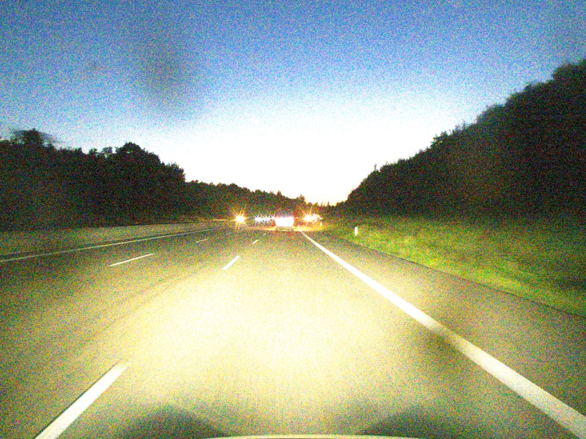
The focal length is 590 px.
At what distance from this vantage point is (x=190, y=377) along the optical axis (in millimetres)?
5640

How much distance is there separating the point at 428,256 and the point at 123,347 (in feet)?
58.8

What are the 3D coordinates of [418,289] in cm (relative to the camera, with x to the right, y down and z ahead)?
(281, 149, 1325)

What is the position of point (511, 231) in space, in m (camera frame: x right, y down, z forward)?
(8.86, 0.45, 24.03)

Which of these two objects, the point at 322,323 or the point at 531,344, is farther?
the point at 322,323

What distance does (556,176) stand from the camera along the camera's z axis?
1072 inches

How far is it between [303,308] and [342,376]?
438 centimetres

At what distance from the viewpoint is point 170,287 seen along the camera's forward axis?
41.4 ft

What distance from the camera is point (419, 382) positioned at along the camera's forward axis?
5.60 m

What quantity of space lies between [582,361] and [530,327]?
7.18ft

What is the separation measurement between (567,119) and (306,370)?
124 feet

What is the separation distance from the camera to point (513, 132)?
50657mm

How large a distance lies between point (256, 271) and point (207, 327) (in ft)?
27.3

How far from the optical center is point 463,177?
4737 cm

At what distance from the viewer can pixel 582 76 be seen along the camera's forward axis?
44.7 m

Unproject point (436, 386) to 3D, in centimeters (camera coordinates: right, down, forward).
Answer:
(134, 148, 551)

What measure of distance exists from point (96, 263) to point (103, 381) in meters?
13.8

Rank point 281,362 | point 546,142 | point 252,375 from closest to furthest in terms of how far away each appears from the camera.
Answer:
point 252,375, point 281,362, point 546,142

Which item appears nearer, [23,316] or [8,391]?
[8,391]

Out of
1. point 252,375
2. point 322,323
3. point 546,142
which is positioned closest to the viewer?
point 252,375

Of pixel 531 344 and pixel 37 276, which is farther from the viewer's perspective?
pixel 37 276

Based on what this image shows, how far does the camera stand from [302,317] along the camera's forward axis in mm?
9217

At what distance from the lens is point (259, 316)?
29.9 feet
